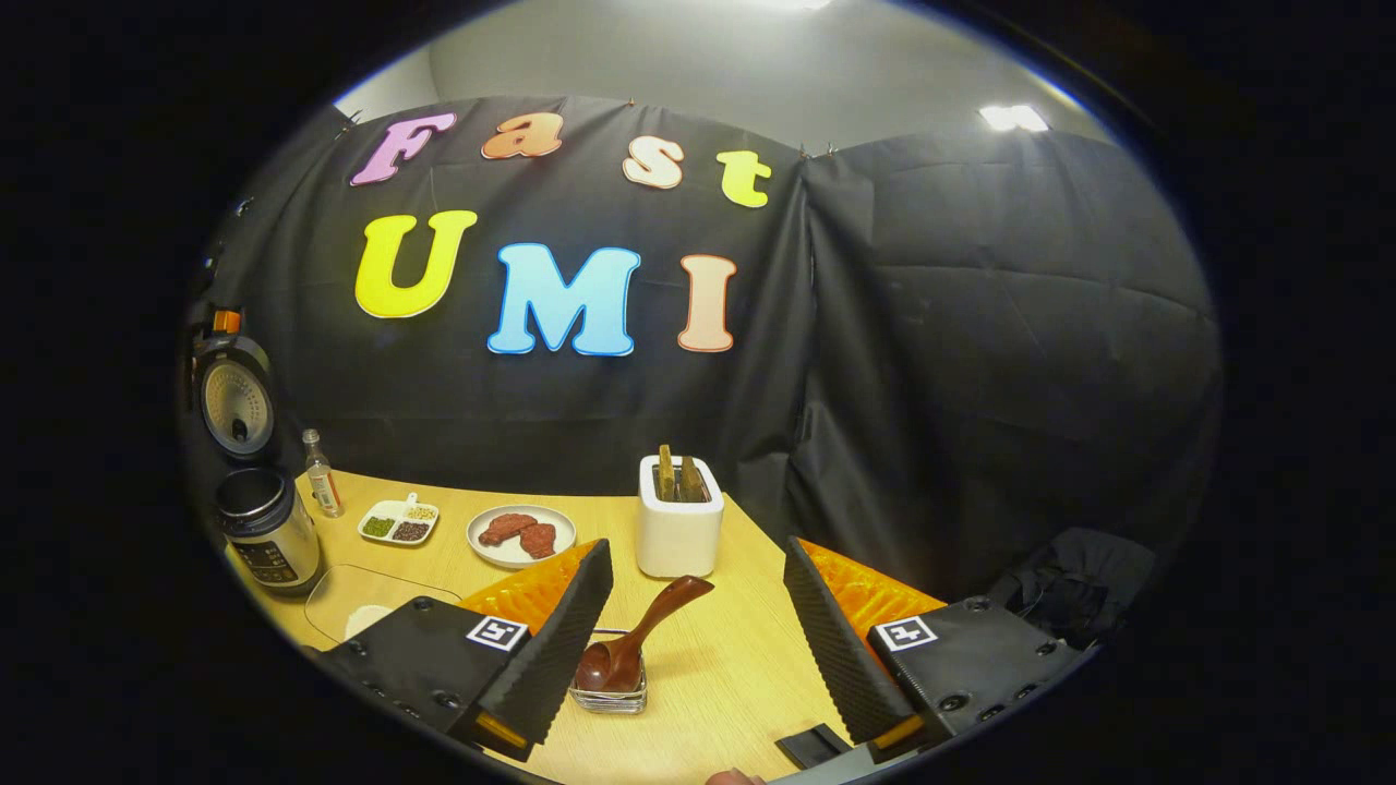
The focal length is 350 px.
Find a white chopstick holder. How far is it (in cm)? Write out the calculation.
Position in the image: (678, 534)
Edge pixels: (639, 511), (722, 514)
Size in the image = √((722 − 639)² + (514 − 511)²) = 83 px
Physical size ≈ 11.9 cm
Depth = focal length × physical size ÷ size in the image = 350 × 11.9 ÷ 83 = 50.2 cm
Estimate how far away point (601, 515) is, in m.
0.675
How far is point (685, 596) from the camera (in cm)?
26.2
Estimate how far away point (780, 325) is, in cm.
105.8
